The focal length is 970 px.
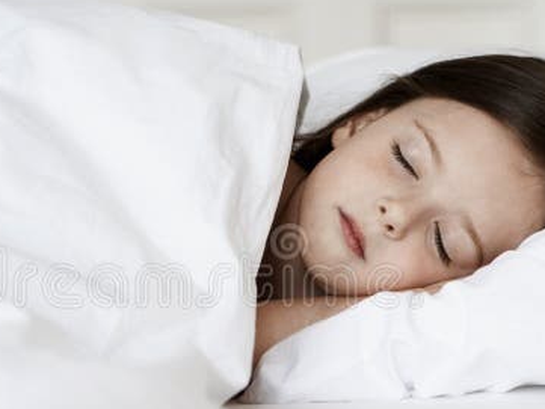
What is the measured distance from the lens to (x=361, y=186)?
2.81ft

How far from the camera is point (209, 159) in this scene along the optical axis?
694mm

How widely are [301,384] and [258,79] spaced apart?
0.81ft

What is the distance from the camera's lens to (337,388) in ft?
2.34

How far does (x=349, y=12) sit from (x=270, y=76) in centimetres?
88

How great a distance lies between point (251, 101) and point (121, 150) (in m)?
0.13

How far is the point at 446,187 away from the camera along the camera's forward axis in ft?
2.80

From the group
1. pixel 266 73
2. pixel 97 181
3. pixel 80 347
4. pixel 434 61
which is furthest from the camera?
pixel 434 61

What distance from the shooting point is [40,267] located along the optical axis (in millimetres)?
565

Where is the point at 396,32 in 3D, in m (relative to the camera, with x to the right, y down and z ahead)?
(0.20, -0.29, 1.66)

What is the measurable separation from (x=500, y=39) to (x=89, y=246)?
1.19m

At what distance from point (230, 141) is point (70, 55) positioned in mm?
136

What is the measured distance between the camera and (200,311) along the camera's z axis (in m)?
0.63

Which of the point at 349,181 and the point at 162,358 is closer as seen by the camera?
the point at 162,358

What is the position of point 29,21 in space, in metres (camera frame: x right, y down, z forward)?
(-0.19, -0.14, 0.75)

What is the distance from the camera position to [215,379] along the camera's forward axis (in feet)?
2.04

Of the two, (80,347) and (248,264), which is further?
(248,264)

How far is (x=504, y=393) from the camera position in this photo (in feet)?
2.41

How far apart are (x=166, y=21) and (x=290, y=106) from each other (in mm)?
125

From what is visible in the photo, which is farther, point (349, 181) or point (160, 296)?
point (349, 181)

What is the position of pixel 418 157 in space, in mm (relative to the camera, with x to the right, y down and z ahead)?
(127, -40, 864)

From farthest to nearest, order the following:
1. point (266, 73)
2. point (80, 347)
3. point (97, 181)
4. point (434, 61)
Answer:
point (434, 61), point (266, 73), point (97, 181), point (80, 347)

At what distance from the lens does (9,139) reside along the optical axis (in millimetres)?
636
